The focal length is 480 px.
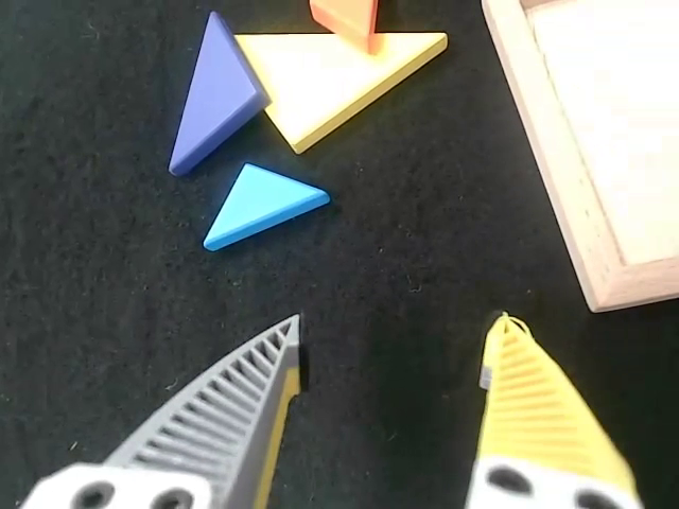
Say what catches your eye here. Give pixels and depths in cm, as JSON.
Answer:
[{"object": "light blue triangle", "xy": [261, 205], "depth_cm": 17.1}, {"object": "purple triangle", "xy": [211, 100], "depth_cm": 18.4}, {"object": "tray", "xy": [546, 159], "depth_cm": 15.3}, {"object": "yellow triangle", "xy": [329, 80], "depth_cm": 17.9}]

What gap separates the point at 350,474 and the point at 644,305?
10.0cm

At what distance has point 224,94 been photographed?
0.182 meters

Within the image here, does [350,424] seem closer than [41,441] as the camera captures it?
Yes

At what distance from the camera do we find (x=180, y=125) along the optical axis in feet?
0.619

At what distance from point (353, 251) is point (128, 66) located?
140 mm

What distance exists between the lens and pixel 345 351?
0.158m

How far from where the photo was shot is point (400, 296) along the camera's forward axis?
0.520 ft

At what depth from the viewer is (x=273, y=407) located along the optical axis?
100 mm

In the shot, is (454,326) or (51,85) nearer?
(454,326)

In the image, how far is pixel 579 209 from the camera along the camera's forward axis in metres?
0.148

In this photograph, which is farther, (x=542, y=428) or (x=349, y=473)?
(x=349, y=473)

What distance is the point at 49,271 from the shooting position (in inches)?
7.77

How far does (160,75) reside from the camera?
0.698 feet

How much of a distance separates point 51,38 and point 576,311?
261mm

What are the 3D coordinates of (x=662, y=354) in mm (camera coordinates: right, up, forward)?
(94, -30, 136)

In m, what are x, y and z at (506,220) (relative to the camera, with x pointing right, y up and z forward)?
(0.058, 0.009, 0.157)

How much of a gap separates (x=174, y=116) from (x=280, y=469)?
145 mm
